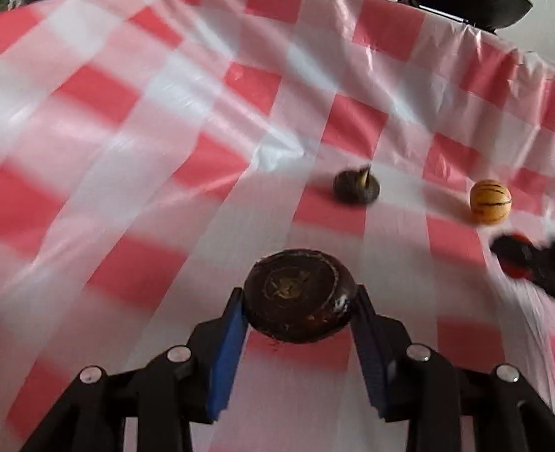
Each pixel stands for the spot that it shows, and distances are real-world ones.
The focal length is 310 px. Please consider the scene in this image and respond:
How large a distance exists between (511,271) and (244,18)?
32.8 centimetres

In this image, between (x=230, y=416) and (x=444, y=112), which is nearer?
(x=230, y=416)

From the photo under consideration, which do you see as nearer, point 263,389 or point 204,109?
point 263,389

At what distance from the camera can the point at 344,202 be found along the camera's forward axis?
254 millimetres

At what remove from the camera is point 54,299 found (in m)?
0.157

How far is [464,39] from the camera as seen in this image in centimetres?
20.0

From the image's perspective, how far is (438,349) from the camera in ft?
0.522

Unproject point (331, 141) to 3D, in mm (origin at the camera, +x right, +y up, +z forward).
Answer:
(53, 85, 297)

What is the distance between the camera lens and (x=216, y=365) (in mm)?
74

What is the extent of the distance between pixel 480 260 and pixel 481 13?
0.441 meters

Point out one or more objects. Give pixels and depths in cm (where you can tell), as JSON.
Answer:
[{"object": "dark brown round fruit", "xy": [299, 295], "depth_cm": 10.4}, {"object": "yellow striped fruit", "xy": [491, 202], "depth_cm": 23.0}, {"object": "red-and-white checked cloth", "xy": [102, 172], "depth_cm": 17.7}, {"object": "tomato", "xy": [519, 271]}]

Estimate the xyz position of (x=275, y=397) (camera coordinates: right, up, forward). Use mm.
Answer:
(-3, -86, 137)

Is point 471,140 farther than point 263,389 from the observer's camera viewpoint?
Yes

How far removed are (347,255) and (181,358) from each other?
0.159 metres

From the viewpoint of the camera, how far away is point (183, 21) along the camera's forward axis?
255mm

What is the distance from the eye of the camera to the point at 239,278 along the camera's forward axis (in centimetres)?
19.0

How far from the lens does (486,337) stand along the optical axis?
164 millimetres

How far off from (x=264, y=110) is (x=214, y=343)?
0.248 m
